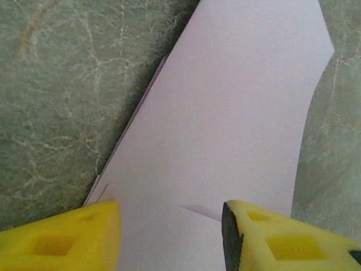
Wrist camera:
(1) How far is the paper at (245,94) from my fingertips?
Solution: Approximately 6.3 centimetres.
